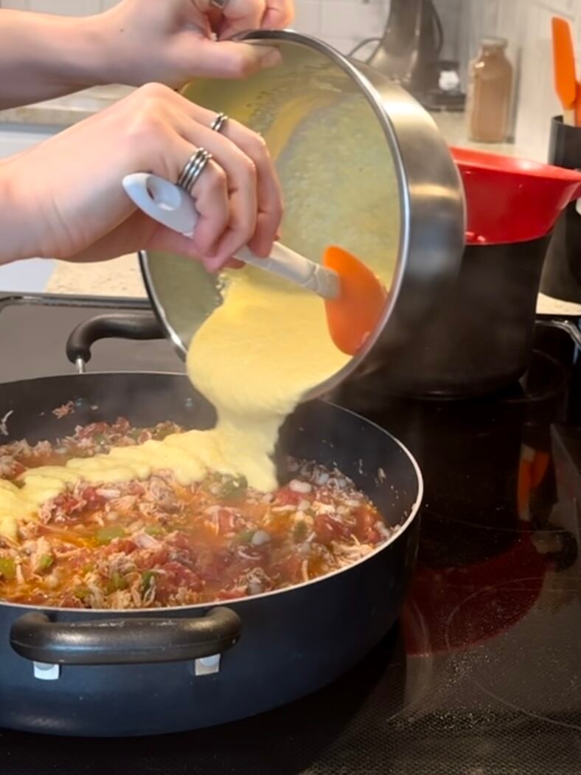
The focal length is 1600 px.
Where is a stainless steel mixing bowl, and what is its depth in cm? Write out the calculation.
Location: (335, 189)
Edges: (295, 34), (382, 362)
Apparent span = sqrt((382 - 295)^2 + (362 - 34)^2) = 339 px
True span: about 22.5 cm
Distance from the camera = focal length * true span / apparent span = 1600 * 22.5 / 339 = 106.2 cm
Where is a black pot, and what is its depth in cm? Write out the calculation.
Location: (474, 328)
Edges: (415, 394), (548, 235)
Apparent span = sqrt((548 - 415)^2 + (394 - 235)^2) = 207 px
True span: about 15.3 cm
Distance from the camera = focal length * true span / apparent span = 1600 * 15.3 / 207 = 118.3 cm
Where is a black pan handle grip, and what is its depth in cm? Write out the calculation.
Location: (124, 639)
Edges: (10, 642), (239, 635)
Apparent span = sqrt((239 - 10)^2 + (642 - 635)^2) = 229 px
True span: about 11.4 cm
Distance from the camera = focal length * true span / apparent span = 1600 * 11.4 / 229 = 79.7 cm
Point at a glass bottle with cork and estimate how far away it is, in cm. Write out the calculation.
Location: (489, 92)
Edges: (486, 142), (493, 37)
Apparent span = sqrt((493 - 486)^2 + (142 - 37)^2) = 105 px
True span: about 12.3 cm
Distance from the camera = focal length * true span / apparent span = 1600 * 12.3 / 105 = 187.4 cm
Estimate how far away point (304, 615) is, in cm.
85.4
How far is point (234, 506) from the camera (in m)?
1.103
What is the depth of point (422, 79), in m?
2.145
